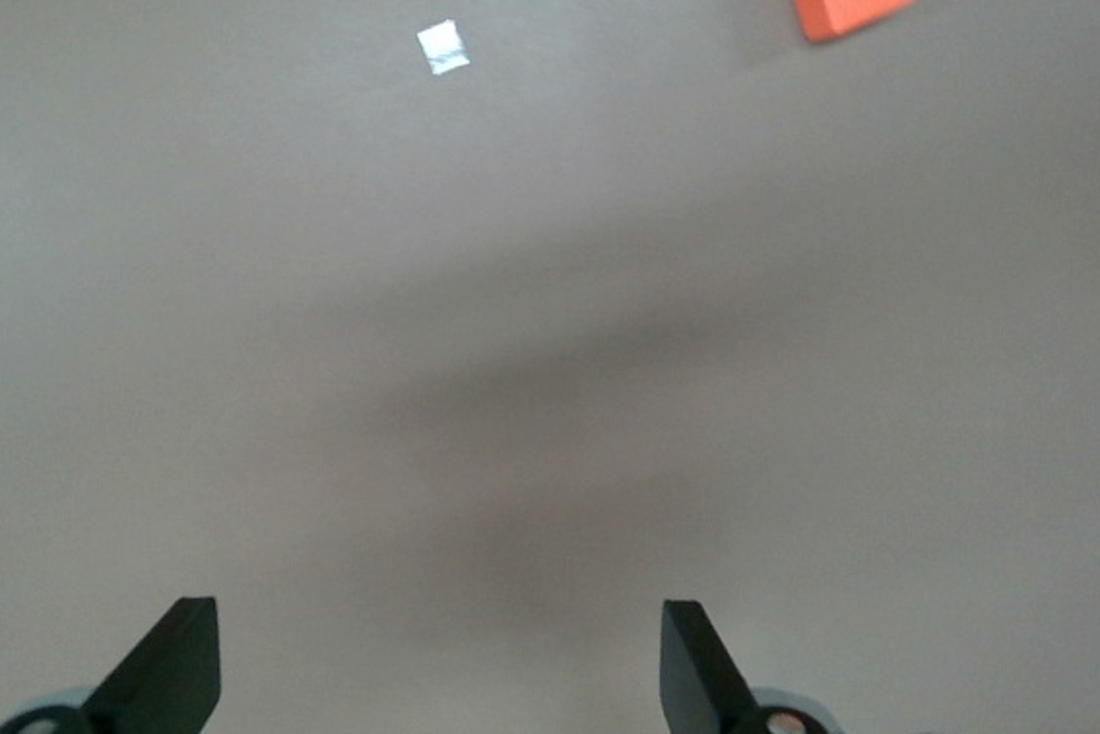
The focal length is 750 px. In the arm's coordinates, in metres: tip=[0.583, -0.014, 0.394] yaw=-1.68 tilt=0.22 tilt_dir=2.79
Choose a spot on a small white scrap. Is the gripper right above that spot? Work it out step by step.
Small white scrap: pixel (441, 47)
Spot straight below the gripper: (505, 251)
Error right in the image: about -0.042 m
Error up in the image: about 0.141 m
Image right, in the arm's axes = (cos(yaw), sin(yaw)) = (cos(-1.68), sin(-1.68)) = (-0.109, -0.994)
Image up, in the arm's axes = (-sin(yaw), cos(yaw)) = (0.994, -0.109)
Move = error right * image right + error up * image up = -0.042 * (-0.109, -0.994) + 0.141 * (0.994, -0.109) = (0.145, 0.026) m
Target = tip + move = (0.583, -0.014) + (0.145, 0.026) = (0.728, 0.012) m
Distance to move = sqrt(0.145^2 + 0.026^2) = 0.147 m
Lined up (within 0.02 m)? 0.147 >= 0.02, so no
